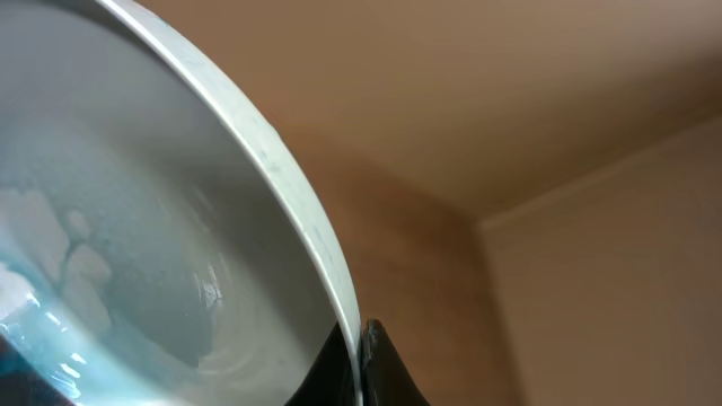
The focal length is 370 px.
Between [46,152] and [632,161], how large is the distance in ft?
2.833

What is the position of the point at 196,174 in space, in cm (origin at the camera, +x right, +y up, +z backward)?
(-5.1, 0.9, -11.6)

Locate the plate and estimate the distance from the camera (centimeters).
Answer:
(125, 214), 13.4 centimeters

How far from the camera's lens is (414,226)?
28.11 inches

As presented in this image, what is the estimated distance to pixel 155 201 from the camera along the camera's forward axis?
12.8 centimetres

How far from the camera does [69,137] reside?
0.123m

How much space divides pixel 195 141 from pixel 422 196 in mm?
703

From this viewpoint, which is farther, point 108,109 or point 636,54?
point 636,54

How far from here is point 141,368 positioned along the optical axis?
0.516 ft

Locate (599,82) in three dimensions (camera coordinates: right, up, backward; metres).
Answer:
(0.367, 0.180, -0.550)

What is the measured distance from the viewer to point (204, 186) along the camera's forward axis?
0.383 feet

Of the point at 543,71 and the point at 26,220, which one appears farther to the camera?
the point at 543,71

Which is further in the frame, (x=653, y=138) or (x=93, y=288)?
(x=653, y=138)

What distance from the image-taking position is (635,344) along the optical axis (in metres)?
0.615

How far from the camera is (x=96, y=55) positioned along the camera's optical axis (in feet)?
0.345

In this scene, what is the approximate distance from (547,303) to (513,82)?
0.449 m

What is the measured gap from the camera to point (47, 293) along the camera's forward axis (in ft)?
0.505

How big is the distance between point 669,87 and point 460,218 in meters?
0.442
